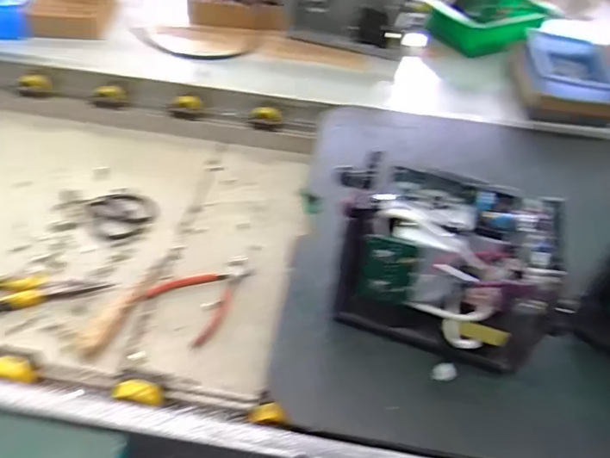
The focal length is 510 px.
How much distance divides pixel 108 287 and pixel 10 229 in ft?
0.661

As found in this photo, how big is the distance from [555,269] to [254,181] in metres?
0.503

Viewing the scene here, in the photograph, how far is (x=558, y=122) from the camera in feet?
3.712

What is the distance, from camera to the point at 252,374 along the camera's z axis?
60.1 centimetres

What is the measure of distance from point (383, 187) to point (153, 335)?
0.348 m

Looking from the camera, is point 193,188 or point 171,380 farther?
point 193,188

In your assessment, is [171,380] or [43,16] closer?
[171,380]

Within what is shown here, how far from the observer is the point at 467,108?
3.632 ft

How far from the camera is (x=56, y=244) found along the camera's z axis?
73.6 centimetres

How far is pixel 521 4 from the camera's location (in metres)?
1.032

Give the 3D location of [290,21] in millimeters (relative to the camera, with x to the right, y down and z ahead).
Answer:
(-30, -445, 1087)

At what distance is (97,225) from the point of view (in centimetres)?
76.4

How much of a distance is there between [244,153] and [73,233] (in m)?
0.305

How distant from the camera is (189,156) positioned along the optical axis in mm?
885

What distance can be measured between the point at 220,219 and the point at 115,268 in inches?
6.66

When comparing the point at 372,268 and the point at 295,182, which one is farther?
the point at 295,182

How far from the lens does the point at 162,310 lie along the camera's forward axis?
676 mm

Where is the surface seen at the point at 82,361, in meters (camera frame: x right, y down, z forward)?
(-0.264, 0.157, 0.602)

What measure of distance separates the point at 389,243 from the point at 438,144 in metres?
0.400

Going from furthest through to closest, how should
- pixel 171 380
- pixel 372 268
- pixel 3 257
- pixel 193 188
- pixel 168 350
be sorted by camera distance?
1. pixel 193 188
2. pixel 3 257
3. pixel 168 350
4. pixel 171 380
5. pixel 372 268

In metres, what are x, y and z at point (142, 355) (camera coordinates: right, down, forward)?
(-0.199, 0.155, 0.622)

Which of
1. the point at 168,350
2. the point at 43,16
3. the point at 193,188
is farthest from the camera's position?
the point at 43,16

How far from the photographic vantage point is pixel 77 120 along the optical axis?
36.09 inches
